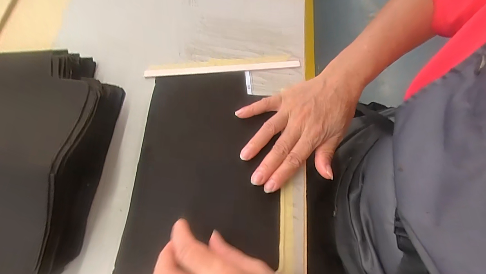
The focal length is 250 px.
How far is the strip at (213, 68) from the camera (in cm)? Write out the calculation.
Opposite edges: (143, 73), (300, 64)
Actual size ≈ 22.1 cm
Size in the image = sqrt((300 - 143)^2 + (73 - 64)^2) = 157 px
Distance from the camera = focal length * actual size / size in the image = 250 * 22.1 / 157 = 35.2 cm
